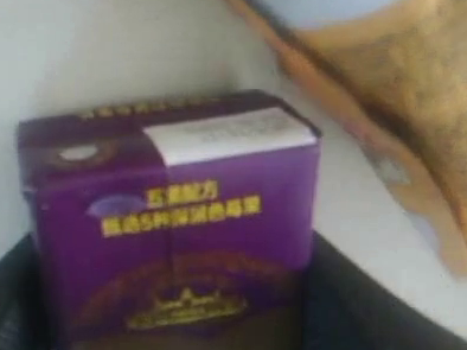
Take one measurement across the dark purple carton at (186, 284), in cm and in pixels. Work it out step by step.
Actual size: about 4.5 cm
Endpoints: (44, 284), (298, 284)
Size in the image = 298 - 44 = 254 px
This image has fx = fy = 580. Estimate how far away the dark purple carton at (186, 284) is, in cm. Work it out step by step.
Distance = focal length * actual size / size in the image = 580 * 4.5 / 254 = 10.3 cm
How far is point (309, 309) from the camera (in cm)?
10.9
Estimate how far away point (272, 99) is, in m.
0.12
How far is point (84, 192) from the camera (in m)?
0.09
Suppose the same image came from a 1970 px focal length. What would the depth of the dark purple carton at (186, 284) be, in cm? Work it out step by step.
Distance = focal length * actual size / size in the image = 1970 * 4.5 / 254 = 34.9 cm
